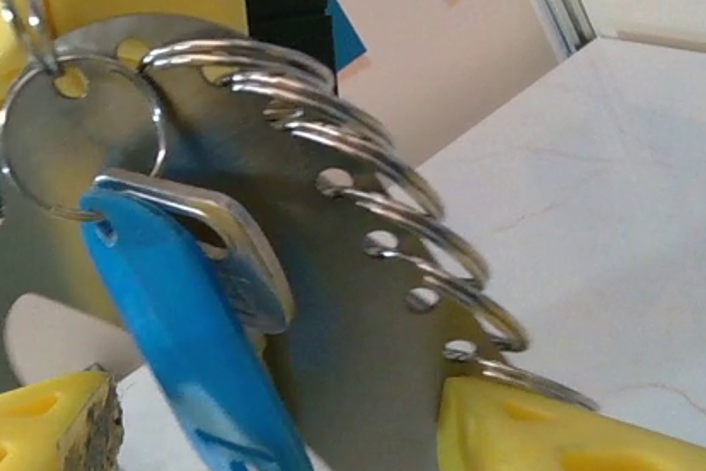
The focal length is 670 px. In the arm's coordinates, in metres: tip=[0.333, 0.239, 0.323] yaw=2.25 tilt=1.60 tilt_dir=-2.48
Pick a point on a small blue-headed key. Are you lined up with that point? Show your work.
Small blue-headed key: at (196, 345)
Where the gripper would land, going straight down: (278, 405)
Error right in the picture ≈ -0.001 m
Error up in the picture ≈ -0.007 m (measured parallel to the ground, though from here the point appears above the landing spot)
Picture right, in the arm's axes = (cos(yaw), sin(yaw)) = (cos(2.25), sin(2.25)) = (-0.628, 0.778)
Picture up, in the arm's axes = (-sin(yaw), cos(yaw)) = (-0.778, -0.628)
Move = error right × picture right + error up × picture up = -0.001 × (-0.628, 0.778) + (-0.007) × (-0.778, -0.628) = (0.006, 0.004) m
New position = tip + move = (0.333, 0.239) + (0.006, 0.004) = (0.339, 0.243) m
Distance to move = √(0.006² + 0.004²) = 0.007 m
Lined up (within 0.02 m)? 0.007 < 0.02, so yes
